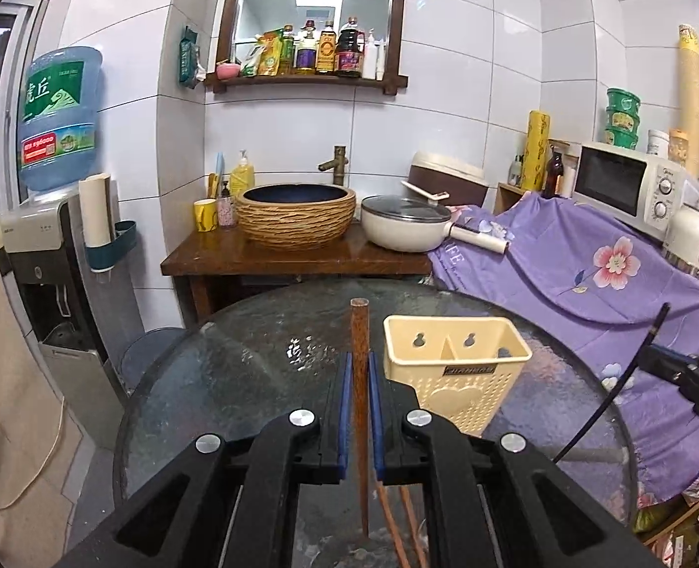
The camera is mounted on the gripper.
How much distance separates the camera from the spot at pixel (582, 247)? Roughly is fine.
76 centimeters
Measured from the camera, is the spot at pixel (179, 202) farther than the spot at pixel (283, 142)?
no
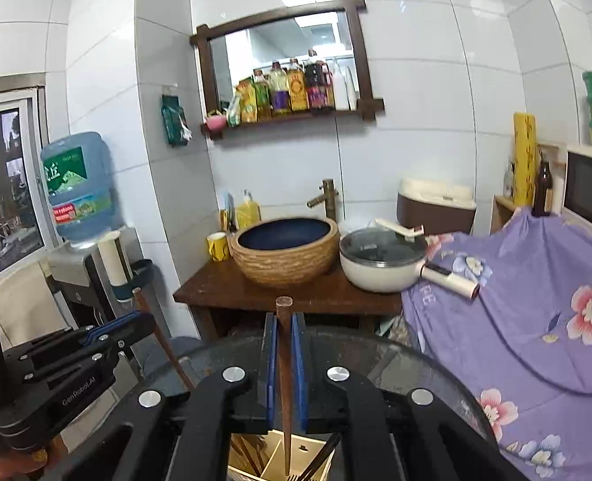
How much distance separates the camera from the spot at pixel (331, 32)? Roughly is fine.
89 centimeters
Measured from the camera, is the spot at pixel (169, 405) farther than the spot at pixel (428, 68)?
no
